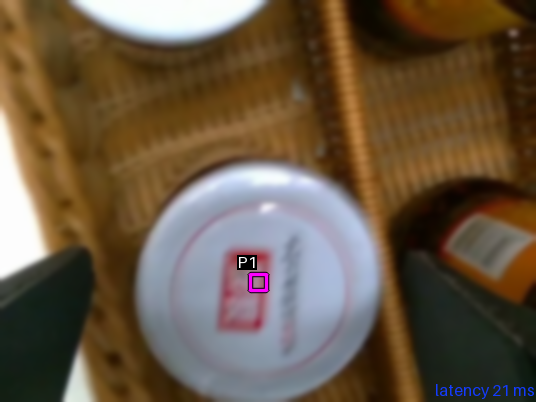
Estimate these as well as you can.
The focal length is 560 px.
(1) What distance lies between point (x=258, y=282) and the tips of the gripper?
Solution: ~0.5 in.
